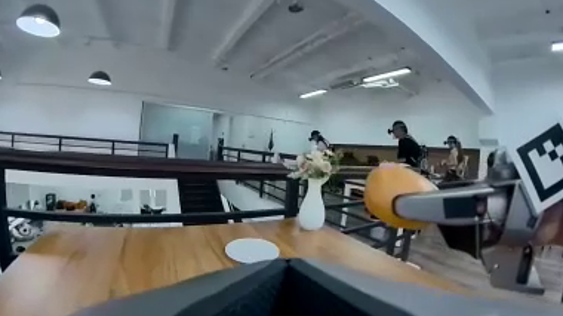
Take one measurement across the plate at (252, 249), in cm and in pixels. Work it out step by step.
Physical span ≈ 16.0 cm
Edges: (225, 250), (279, 250)
Apparent span = 279 - 225 = 54 px
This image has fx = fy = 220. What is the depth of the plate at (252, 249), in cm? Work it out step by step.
Depth = focal length · physical span / apparent span = 220 · 16.0 / 54 = 65.2 cm
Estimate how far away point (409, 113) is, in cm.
512.3
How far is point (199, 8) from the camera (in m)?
3.939
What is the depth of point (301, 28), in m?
4.251
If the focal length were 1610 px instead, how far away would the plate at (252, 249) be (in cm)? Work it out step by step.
Depth = focal length · physical span / apparent span = 1610 · 16.0 / 54 = 477.0 cm
